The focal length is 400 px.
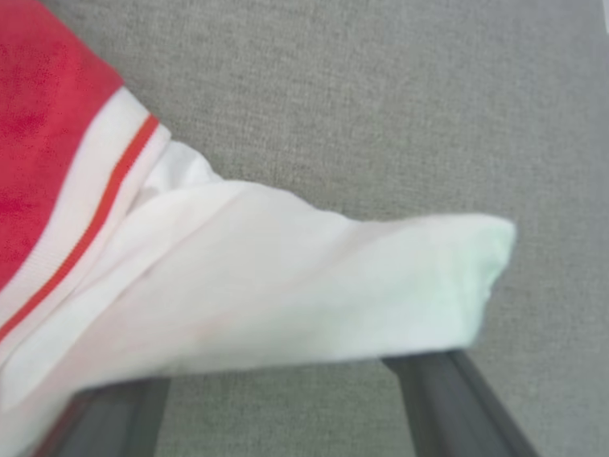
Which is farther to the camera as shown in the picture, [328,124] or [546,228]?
[546,228]

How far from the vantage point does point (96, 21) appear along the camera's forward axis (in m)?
0.13

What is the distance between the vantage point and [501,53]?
19.4 cm

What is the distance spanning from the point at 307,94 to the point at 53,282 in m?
0.11

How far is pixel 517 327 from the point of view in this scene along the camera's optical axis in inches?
7.21

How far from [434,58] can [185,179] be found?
5.02 inches

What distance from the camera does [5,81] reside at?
3.46 inches

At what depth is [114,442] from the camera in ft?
0.19

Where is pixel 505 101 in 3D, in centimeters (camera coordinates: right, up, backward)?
(9.6, 6.1, -19.2)

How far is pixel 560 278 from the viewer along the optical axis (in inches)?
7.70

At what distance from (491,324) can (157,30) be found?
18.0 centimetres

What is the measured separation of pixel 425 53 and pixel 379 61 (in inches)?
0.98

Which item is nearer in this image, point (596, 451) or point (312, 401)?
point (312, 401)

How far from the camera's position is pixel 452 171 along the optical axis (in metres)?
0.17

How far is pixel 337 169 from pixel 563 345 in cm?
14.3

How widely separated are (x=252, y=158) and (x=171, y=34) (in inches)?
2.05

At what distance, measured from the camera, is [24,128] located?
0.304 feet

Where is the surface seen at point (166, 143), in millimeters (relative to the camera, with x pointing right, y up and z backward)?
(-40, 25, -110)

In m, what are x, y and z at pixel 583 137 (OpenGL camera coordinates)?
(0.147, 0.048, -0.212)

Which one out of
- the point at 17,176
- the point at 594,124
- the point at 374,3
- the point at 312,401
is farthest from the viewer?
the point at 594,124

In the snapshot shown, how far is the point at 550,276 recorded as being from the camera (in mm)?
193

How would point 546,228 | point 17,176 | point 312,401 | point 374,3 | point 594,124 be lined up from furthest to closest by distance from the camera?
point 594,124
point 546,228
point 374,3
point 312,401
point 17,176

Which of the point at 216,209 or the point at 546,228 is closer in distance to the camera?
the point at 216,209
